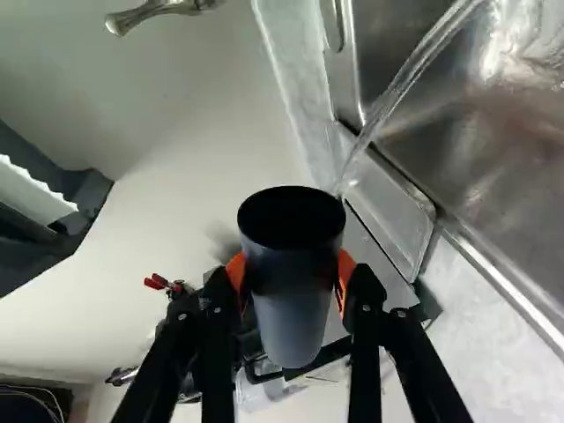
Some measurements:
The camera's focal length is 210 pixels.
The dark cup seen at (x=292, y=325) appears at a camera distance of 15.8 cm.
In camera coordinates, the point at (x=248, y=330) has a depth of 60.9 cm.
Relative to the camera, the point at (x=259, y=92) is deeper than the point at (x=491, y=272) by 20.6 cm.
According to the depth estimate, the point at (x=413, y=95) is 34.6 cm from the camera.
